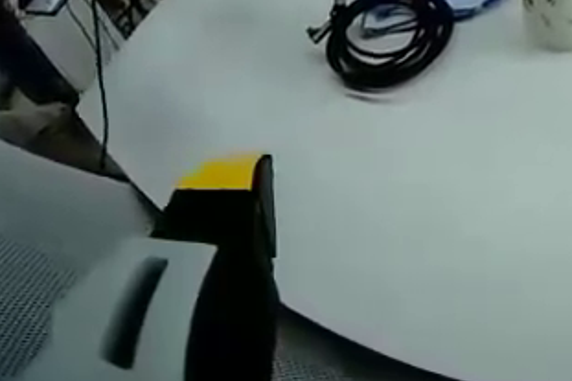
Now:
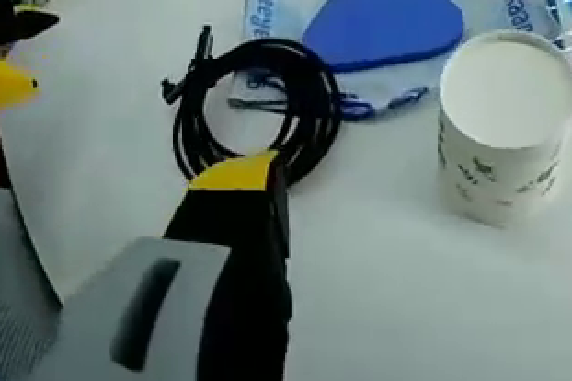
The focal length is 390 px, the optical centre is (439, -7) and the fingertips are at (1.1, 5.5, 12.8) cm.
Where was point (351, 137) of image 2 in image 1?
[461, 31]
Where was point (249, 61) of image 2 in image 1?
[374, 3]
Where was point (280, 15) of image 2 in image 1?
out of view
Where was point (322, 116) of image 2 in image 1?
[440, 23]
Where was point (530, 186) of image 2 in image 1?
out of view
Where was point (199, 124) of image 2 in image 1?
[349, 45]
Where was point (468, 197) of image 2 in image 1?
[549, 24]
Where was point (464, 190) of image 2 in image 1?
[546, 18]
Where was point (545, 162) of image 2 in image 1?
out of view
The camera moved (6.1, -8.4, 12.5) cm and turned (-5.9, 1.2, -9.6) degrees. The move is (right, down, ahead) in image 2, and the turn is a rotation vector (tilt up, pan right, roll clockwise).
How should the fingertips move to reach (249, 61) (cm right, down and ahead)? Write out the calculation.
Same point in image 1: (374, 3)
Lens distortion: too large to triangulate
Estimated depth: about 22.8 cm
Right of the camera: about -12.3 cm
Down from the camera: about 4.4 cm
From the fingertips = (right, down, depth) - fingertips = (-12.3, 4.4, 22.8) - (1.1, 5.5, 12.8) = (-13.4, -1.1, 10.0) cm
Would the fingertips close on that exact spot? no
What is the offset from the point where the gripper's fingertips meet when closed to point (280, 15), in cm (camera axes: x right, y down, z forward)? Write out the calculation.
Same point in image 1: out of view, so can't triangulate
Estimated depth: about 27.4 cm
Right of the camera: about -11.9 cm
Down from the camera: about 1.7 cm
From the fingertips = (right, down, depth) - fingertips = (-11.9, 1.7, 27.4) - (1.1, 5.5, 12.8) = (-13.0, -3.8, 14.6) cm
Would the fingertips close on that exact spot? no
